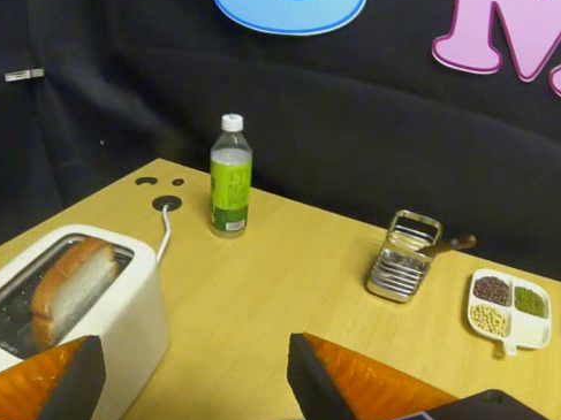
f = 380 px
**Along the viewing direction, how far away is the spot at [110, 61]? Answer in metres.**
0.726 m

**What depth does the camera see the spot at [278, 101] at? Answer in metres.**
0.666 m

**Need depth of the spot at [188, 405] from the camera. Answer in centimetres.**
33.3 cm

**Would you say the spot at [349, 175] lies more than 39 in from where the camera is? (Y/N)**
N

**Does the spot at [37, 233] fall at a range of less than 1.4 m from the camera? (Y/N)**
Y

